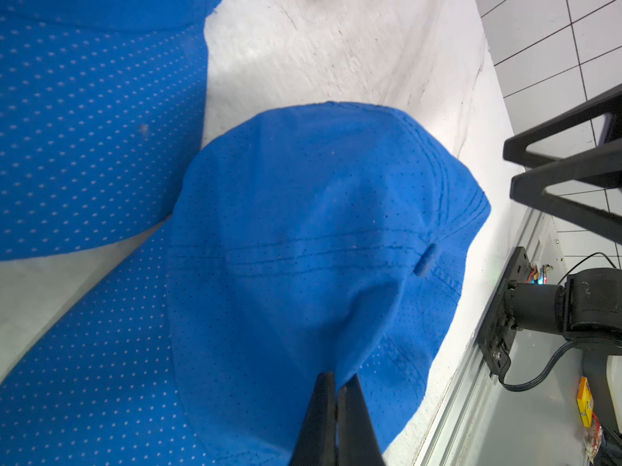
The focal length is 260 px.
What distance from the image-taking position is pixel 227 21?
170 millimetres

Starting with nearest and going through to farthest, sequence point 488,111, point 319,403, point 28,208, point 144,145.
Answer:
point 319,403 → point 28,208 → point 144,145 → point 488,111

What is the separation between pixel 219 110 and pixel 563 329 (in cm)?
44.5

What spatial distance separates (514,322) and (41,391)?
1.592 ft

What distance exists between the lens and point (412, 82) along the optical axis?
28.3 cm

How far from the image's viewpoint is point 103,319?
12.0 cm

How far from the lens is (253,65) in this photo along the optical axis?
179 mm

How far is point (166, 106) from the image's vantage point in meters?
0.133

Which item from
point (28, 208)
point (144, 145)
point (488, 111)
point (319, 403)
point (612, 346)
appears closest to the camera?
point (319, 403)

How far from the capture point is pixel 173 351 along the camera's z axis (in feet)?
0.406

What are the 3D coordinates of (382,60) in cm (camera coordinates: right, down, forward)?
(7.1, -16.0, 25.6)

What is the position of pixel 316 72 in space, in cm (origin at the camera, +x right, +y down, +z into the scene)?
(0.5, -12.0, 20.9)

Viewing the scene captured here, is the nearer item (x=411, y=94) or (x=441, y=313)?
(x=441, y=313)

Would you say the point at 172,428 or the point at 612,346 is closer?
the point at 172,428

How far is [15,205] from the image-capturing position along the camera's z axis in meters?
0.102

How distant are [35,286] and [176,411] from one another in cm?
7.9

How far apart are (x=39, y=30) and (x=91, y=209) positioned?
63mm

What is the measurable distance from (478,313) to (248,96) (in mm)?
366

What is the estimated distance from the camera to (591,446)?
0.585 meters

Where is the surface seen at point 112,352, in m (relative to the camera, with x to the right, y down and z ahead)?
(-0.086, 0.049, 0.118)

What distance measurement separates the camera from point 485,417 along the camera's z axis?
338 mm

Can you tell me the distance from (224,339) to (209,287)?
2.3 centimetres

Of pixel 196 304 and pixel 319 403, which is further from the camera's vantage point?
pixel 196 304
